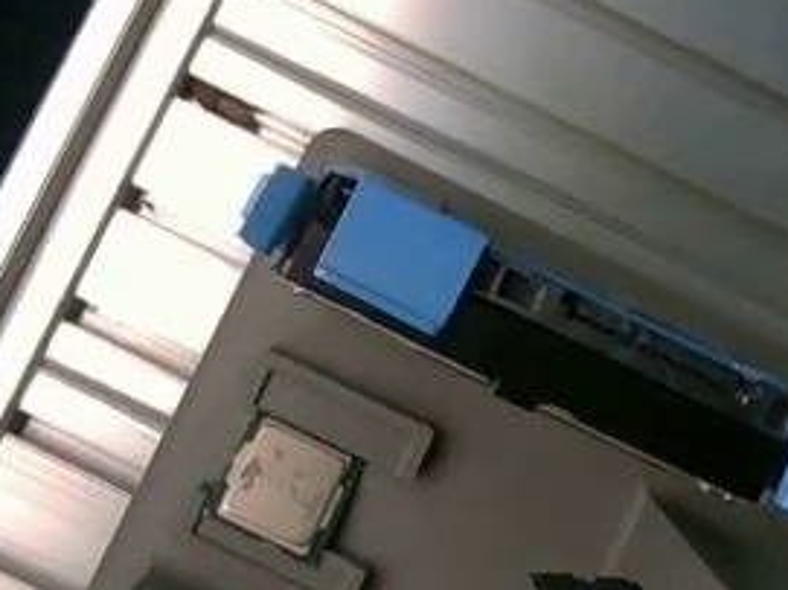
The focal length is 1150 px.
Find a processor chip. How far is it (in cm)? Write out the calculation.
Location: (286, 481)
Opposite edges: (233, 461), (334, 512)
Apparent span = sqrt((334 - 233)^2 + (512 - 461)^2) = 113 px
Actual span: about 3.4 cm
Depth = focal length * actual span / apparent span = 1150 * 3.4 / 113 = 34.6 cm
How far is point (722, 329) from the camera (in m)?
0.37
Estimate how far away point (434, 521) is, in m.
0.36
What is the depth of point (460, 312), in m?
0.21
